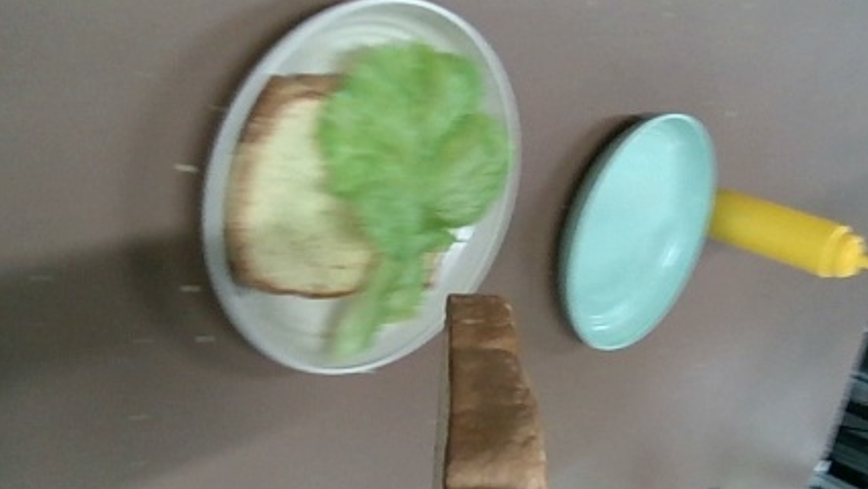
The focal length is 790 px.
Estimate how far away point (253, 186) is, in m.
0.352
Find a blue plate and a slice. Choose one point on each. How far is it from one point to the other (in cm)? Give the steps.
Blue plate: pixel (642, 208), depth ≈ 66.8 cm
Slice: pixel (294, 239), depth ≈ 38.1 cm
Difference in the image plane ≈ 21.4 cm
Depth difference = 66.8 − 38.1 = 28.7 cm
Distance = √(difference in the image plane² + depth difference²) = √(21.4² + 28.7²) = 35.8 cm
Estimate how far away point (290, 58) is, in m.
0.353
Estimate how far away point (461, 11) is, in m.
0.443
